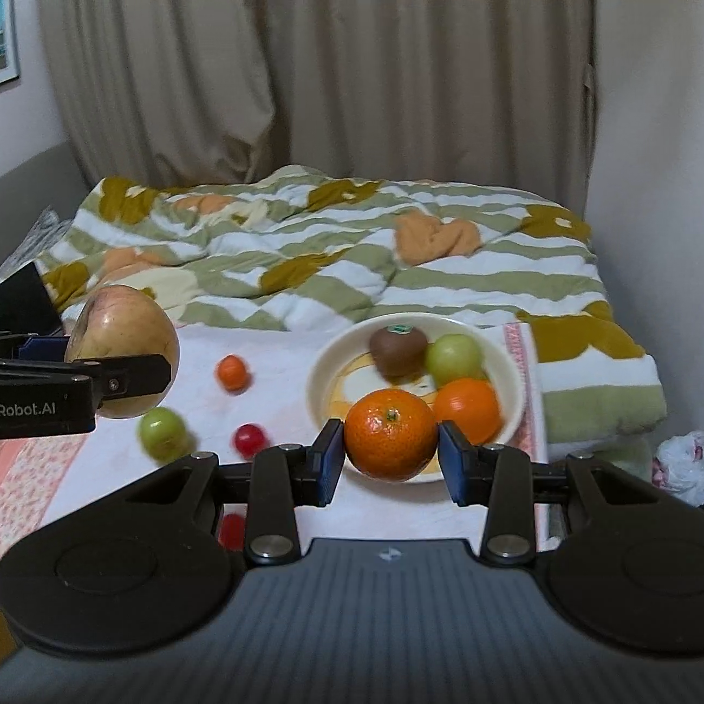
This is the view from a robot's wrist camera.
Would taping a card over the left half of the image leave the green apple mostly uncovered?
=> No.
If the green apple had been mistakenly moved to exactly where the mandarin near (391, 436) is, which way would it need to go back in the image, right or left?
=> Left.
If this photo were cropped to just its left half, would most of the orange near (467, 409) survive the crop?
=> No.
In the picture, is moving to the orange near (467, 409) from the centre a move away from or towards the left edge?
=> Away from.
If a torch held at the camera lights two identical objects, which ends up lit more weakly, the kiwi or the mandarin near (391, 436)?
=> The kiwi.
